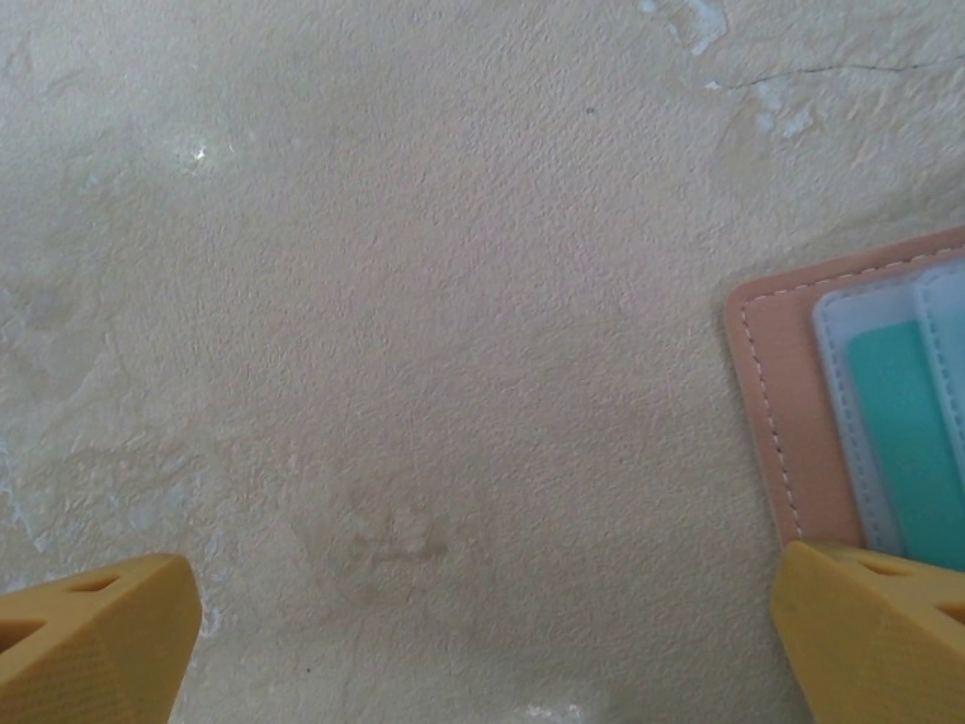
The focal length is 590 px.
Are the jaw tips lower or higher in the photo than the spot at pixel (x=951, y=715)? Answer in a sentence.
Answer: The jaw tips are higher in the photo.
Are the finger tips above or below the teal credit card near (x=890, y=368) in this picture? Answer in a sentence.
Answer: The finger tips appear below the teal credit card near (x=890, y=368) in the picture.
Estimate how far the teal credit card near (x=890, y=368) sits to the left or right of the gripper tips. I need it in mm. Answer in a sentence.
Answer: To be in line with the teal credit card near (x=890, y=368), the fingertips should slide 62 mm to the right.
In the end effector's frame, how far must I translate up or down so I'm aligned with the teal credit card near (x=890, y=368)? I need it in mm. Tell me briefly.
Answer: Move the gripper 32 mm up.
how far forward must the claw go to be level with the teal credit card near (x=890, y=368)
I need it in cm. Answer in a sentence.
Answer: In the pointing direction, the distance still to close between the jaws and the teal credit card near (x=890, y=368) is 1.0 cm.
